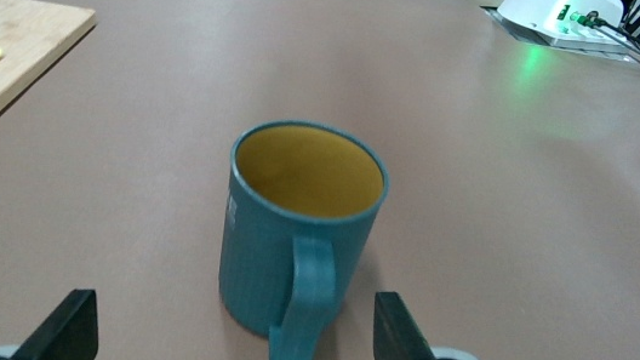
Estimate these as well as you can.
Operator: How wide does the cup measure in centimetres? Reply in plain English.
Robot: It measures about 6.9 cm.
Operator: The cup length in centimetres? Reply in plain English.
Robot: It comes to about 11.8 cm.
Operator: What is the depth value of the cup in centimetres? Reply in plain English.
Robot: Close to 28.3 cm.
